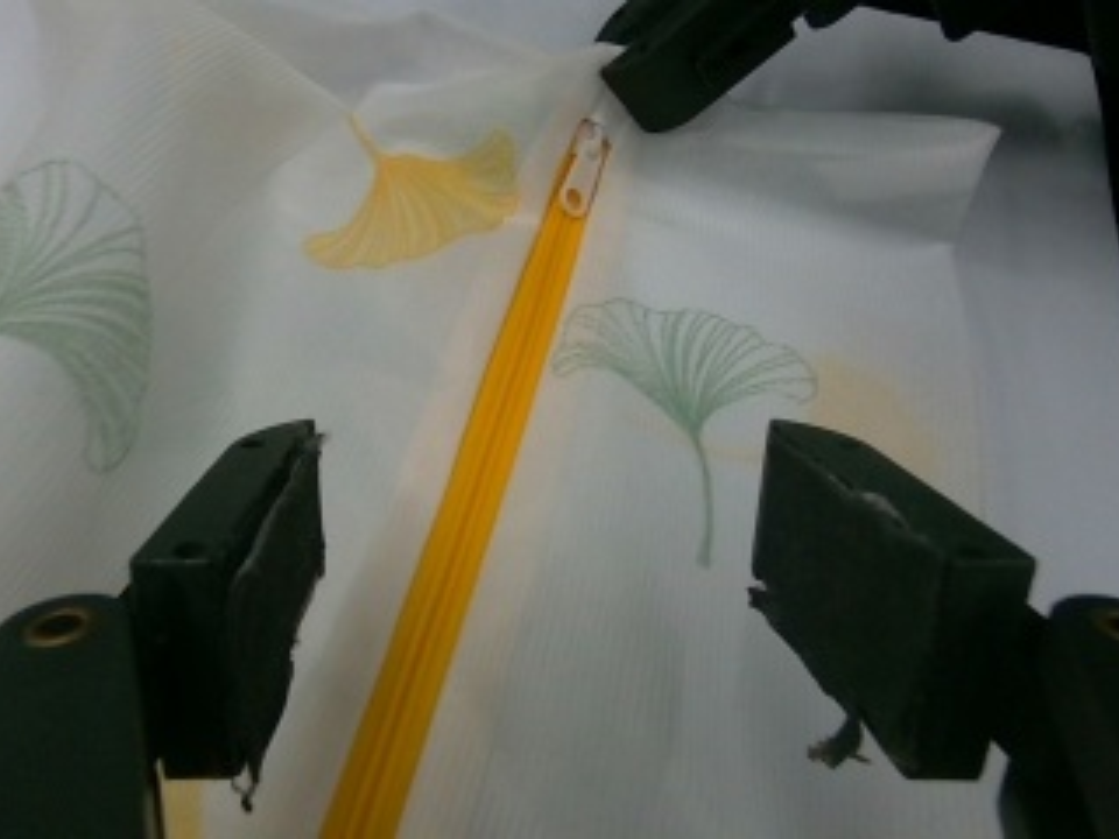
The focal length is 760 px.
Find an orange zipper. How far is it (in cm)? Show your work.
Pixel: (484, 473)
Edge pixels: (453, 476), (506, 494)
Span in pixels = √((506 - 453)² + (494 - 476)²) = 56 px
True span ≈ 1.1 cm
Distance from the camera = focal length × true span / span in pixels = 760 × 1.1 / 56 = 14.9 cm
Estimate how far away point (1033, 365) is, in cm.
17.7
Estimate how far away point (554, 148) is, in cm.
19.3
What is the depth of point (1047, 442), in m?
0.17
